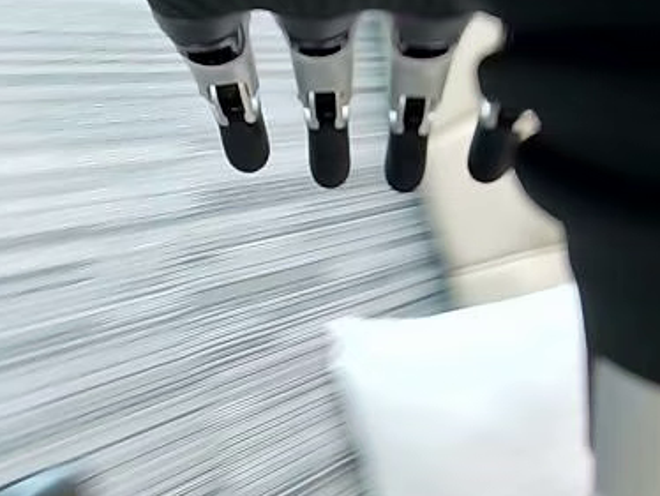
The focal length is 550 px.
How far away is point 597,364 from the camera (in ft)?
0.23

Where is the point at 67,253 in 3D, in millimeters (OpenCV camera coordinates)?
(-247, 6, 576)

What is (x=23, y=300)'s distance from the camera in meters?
0.55

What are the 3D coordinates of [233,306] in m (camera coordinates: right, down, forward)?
(-0.108, 0.067, 0.653)

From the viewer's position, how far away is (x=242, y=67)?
140 mm

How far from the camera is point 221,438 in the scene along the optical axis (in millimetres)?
616

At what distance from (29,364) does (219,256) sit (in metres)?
0.21

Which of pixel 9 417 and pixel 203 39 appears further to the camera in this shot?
pixel 9 417

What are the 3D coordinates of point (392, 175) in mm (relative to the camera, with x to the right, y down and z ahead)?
(22, -25, 191)

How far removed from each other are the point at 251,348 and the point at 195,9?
58.3cm

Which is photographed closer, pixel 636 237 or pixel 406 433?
pixel 636 237

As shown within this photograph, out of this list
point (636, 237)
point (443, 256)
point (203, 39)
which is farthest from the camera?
point (443, 256)

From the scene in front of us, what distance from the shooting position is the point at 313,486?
64.8 cm

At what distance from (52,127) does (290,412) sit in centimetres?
38.5

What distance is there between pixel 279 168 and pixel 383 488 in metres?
0.41

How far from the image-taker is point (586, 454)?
0.48 metres

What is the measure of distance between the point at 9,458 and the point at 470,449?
420mm

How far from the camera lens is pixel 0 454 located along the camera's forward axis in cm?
51.8

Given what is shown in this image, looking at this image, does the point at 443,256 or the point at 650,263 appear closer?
the point at 650,263

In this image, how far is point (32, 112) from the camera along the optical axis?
58.1 cm

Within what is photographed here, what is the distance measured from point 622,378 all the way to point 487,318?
0.54m

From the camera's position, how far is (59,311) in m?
0.56

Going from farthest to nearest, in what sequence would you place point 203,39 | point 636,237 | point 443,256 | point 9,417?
point 443,256 > point 9,417 > point 203,39 > point 636,237
